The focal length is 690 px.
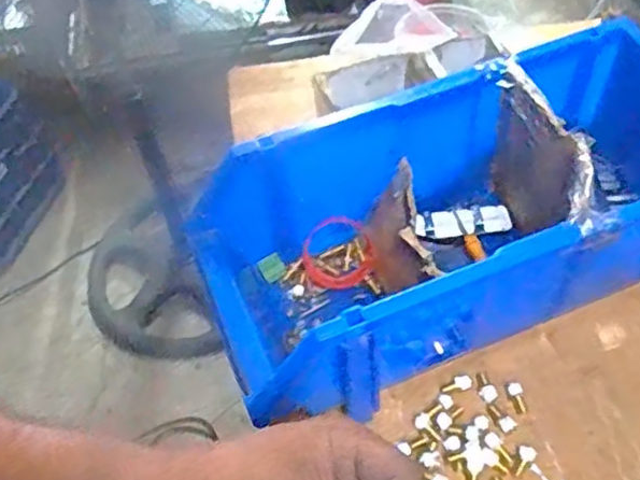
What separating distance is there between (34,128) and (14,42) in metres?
0.268

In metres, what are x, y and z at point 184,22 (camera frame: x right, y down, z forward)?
(-0.369, -0.595, 1.913)

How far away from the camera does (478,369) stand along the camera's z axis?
0.628 m

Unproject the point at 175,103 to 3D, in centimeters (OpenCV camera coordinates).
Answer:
(-39.9, -37.8, 194.5)

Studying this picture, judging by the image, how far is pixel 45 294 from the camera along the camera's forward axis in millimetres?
1618

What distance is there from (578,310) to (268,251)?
0.305 meters

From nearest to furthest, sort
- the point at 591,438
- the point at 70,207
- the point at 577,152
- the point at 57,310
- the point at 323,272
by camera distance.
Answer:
1. the point at 577,152
2. the point at 591,438
3. the point at 323,272
4. the point at 57,310
5. the point at 70,207

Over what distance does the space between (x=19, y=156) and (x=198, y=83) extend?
508mm

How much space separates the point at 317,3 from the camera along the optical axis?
195.4 centimetres

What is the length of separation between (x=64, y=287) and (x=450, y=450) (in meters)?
1.255

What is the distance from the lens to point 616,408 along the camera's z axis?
0.609 metres

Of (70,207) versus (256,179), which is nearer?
(256,179)

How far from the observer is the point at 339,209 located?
0.672 metres

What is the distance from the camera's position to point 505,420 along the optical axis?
1.931 feet

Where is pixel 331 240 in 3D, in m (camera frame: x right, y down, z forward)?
(0.012, 0.001, 0.697)

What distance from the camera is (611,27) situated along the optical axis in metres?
0.625

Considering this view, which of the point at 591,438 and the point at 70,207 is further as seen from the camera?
the point at 70,207

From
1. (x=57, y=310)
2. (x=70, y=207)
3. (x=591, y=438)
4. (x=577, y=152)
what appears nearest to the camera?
(x=577, y=152)

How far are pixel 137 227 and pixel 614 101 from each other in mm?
1273

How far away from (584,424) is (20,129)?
158.8cm

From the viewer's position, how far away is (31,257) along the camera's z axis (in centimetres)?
186.6

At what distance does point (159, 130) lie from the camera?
1.913 metres

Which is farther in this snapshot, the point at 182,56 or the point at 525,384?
the point at 182,56
